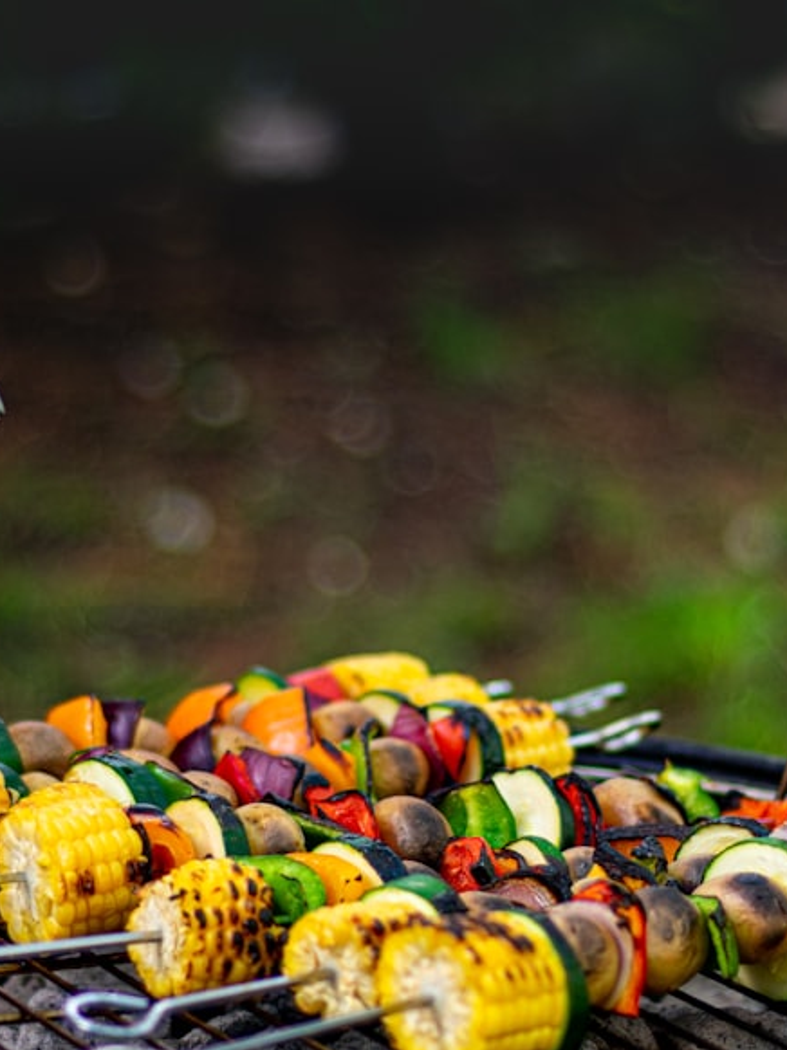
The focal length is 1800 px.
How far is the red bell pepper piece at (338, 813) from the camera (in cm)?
231.4
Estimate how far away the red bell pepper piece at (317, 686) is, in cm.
288.7
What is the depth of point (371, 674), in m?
2.950
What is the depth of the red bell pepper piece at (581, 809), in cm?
241.4
